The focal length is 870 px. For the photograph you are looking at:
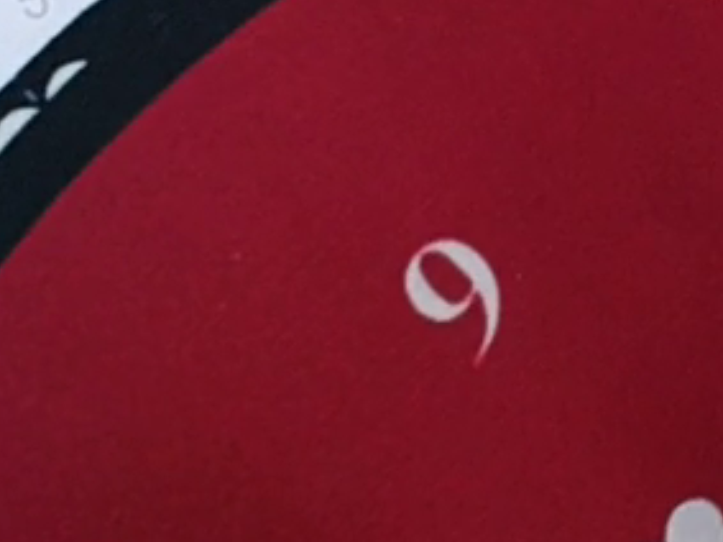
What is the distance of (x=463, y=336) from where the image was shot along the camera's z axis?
0.316 ft

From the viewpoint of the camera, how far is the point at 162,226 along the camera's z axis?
94mm

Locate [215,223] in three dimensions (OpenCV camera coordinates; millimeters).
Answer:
(-16, -5, 94)

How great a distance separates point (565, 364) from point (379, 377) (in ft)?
0.07

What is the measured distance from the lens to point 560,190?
0.329ft

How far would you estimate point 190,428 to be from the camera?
9.1 centimetres

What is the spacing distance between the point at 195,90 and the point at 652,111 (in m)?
0.06

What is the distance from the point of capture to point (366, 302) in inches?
3.75

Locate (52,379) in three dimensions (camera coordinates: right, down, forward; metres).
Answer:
(-0.033, 0.011, 0.090)

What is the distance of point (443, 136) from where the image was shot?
3.90 inches

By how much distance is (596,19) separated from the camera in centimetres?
10.4

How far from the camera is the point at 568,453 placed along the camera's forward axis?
0.315ft

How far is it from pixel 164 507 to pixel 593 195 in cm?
6.0

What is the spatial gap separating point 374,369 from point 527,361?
0.057ft

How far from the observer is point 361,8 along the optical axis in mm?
100

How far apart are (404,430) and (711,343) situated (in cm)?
3.9

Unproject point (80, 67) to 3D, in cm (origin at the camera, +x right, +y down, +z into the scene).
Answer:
(-3.2, -2.4, 9.5)
